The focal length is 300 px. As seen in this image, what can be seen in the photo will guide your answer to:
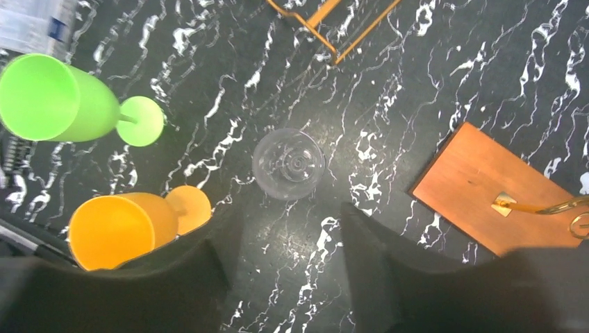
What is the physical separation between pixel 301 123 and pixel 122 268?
14.75 inches

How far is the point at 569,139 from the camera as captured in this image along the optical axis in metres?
0.407

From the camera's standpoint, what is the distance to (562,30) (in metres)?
0.405

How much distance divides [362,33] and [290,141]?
27.4 cm

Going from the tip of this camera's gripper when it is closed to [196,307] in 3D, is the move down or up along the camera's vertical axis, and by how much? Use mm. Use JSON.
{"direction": "down", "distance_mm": 18}

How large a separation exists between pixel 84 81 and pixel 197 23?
203 millimetres

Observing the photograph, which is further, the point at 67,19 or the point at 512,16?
the point at 67,19

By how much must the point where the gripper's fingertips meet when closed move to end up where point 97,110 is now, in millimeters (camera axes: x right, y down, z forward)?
(-203, -80, 160)

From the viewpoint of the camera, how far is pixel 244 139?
1.437 ft

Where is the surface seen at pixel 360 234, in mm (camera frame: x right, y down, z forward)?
(23, 22, 104)

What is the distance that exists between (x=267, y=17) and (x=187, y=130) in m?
0.200

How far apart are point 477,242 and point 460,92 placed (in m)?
0.210

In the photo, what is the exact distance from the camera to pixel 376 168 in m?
0.426

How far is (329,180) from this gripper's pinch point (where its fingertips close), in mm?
286

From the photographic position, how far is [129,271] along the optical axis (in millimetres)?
67

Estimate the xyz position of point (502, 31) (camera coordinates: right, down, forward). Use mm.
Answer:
(286, -190, 410)

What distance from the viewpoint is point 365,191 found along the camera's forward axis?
16.82 inches

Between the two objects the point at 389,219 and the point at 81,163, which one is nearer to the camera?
the point at 389,219

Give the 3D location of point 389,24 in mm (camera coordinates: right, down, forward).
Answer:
(132, -204, 420)

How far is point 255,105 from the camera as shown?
1.430 feet

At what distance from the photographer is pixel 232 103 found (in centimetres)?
43.8

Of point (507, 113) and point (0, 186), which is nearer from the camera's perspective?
point (507, 113)

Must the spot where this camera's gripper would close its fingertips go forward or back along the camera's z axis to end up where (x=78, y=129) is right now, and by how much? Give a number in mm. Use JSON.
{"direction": "forward", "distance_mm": 147}

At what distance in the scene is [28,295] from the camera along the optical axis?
0.034 metres

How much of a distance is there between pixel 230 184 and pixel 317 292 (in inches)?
7.95
